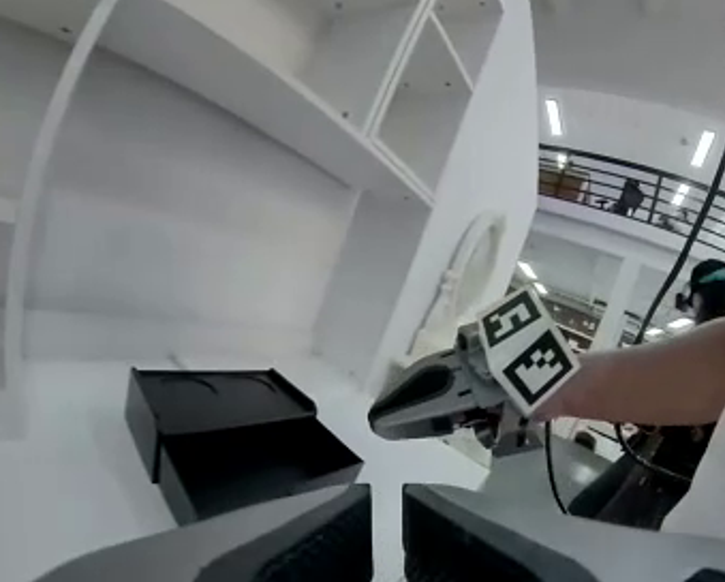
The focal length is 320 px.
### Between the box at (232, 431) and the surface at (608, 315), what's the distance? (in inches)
150.6 inches

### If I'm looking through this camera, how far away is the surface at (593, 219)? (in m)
3.179 meters

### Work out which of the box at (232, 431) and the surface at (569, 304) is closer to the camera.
The box at (232, 431)

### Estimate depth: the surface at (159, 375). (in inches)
15.9 inches

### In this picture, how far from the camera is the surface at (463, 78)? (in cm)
65.7 centimeters

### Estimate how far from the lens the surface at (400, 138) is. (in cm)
79.5 centimeters

